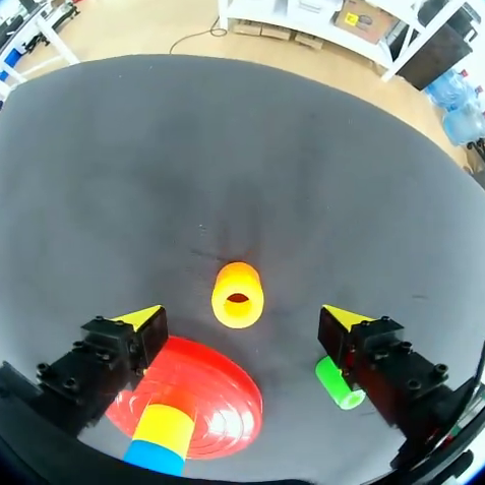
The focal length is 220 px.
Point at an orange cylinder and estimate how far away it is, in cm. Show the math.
Pixel: (238, 297)
Edges: (213, 295), (262, 295)
Apparent size = 262 - 213 = 49 px
Physical size ≈ 2.6 cm
Distance = focal length * physical size / apparent size = 220 * 2.6 / 49 = 11.7 cm
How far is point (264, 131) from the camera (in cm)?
15.9
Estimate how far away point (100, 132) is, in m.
0.151
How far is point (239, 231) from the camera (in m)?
0.157
